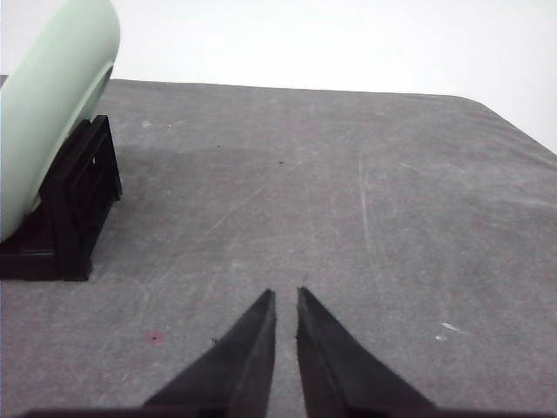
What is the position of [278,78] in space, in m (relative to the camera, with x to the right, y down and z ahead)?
(-0.013, -0.225, 0.687)

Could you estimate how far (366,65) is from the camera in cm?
67.8

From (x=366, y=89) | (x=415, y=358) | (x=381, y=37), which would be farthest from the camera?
(x=366, y=89)

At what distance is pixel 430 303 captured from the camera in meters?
0.286

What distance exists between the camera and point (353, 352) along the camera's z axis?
84 mm

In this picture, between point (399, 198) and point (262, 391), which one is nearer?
point (262, 391)

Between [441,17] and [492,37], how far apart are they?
0.096 meters

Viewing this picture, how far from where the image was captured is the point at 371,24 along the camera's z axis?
0.643m

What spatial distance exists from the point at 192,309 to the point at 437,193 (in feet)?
0.931

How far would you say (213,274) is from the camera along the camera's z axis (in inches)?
11.62

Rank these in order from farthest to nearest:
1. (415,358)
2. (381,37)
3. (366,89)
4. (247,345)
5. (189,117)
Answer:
1. (366,89)
2. (381,37)
3. (189,117)
4. (415,358)
5. (247,345)

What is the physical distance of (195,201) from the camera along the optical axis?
37.6 cm

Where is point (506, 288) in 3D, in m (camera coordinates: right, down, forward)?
(0.170, 0.062, 0.305)

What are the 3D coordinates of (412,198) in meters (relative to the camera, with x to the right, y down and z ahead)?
(0.131, -0.010, 0.409)

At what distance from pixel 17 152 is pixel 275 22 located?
1.733 ft

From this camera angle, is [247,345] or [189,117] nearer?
[247,345]

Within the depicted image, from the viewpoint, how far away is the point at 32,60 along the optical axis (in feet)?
0.633

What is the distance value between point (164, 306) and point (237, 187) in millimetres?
164

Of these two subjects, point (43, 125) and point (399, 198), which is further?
point (399, 198)

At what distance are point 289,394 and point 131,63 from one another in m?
0.620

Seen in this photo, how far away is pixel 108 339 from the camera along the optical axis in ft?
0.795

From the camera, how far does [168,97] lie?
0.610 meters

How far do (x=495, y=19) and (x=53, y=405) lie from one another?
75.8 centimetres
